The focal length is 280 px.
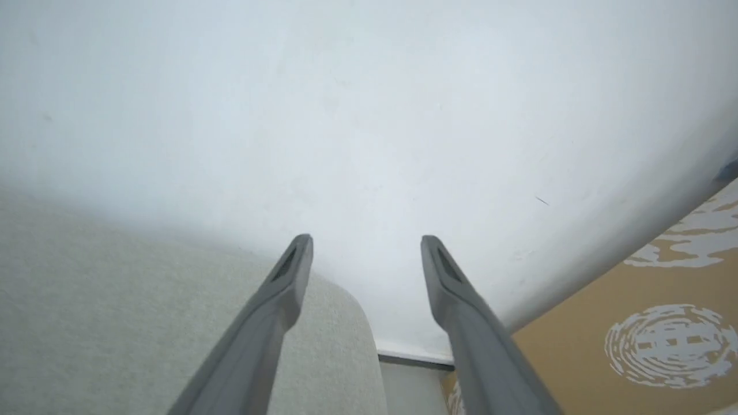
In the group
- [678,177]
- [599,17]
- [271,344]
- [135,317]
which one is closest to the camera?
[271,344]

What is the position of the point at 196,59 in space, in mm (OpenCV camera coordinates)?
(-176, -173, 283)

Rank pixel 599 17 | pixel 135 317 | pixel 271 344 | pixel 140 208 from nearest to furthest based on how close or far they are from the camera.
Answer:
pixel 271 344, pixel 135 317, pixel 599 17, pixel 140 208

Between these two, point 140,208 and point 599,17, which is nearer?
point 599,17

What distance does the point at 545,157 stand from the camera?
40.4 centimetres

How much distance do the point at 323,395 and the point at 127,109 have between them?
37.3 cm

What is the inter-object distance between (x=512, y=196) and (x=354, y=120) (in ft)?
0.91

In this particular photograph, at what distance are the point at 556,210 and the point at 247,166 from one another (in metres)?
0.49

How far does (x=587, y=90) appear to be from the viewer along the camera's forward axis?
34.4 cm

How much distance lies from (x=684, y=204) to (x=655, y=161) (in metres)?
0.17

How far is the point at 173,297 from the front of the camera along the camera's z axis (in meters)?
0.27

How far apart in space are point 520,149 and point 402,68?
20.2 centimetres

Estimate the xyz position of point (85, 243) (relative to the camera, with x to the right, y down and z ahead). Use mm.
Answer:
(-278, 14, 267)

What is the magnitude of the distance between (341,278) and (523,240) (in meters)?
0.34

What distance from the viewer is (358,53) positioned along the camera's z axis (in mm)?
296

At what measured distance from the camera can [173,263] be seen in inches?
11.81

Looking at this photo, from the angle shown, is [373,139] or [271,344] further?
[373,139]

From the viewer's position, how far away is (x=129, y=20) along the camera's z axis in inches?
10.04

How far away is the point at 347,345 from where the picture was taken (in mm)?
335

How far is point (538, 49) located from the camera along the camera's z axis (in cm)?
30.9

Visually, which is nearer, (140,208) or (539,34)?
(539,34)

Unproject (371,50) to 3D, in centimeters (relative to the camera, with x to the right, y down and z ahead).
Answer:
(0.1, -18.7, 29.6)

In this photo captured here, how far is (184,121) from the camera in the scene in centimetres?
32.1
